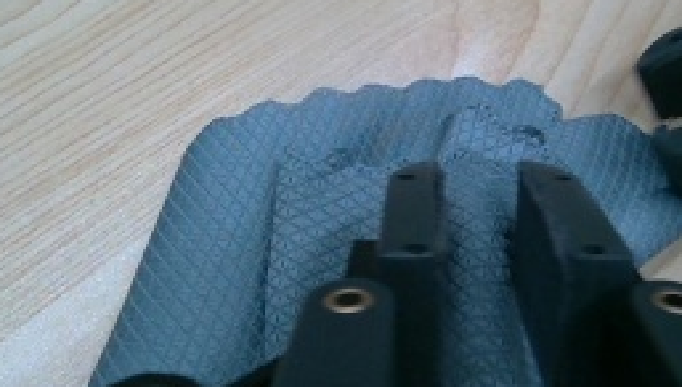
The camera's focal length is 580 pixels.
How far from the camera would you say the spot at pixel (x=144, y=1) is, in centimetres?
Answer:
17.6 centimetres
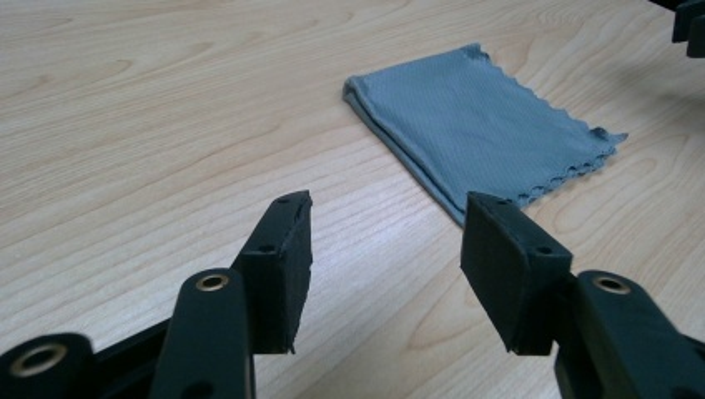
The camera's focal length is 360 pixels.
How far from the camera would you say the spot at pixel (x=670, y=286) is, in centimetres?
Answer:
16.2 centimetres
